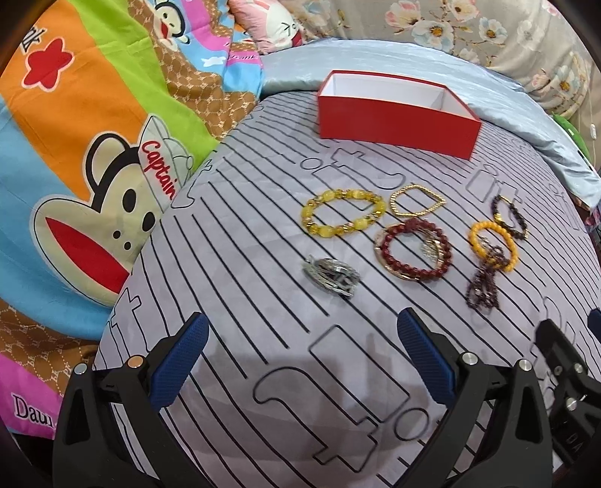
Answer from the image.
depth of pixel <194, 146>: 28.6 centimeters
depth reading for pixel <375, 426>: 10.9 centimeters
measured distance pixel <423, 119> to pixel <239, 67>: 46.1 centimeters
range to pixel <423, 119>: 23.1 centimeters
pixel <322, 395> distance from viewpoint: 12.7 centimeters
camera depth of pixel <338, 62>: 48.7 centimeters
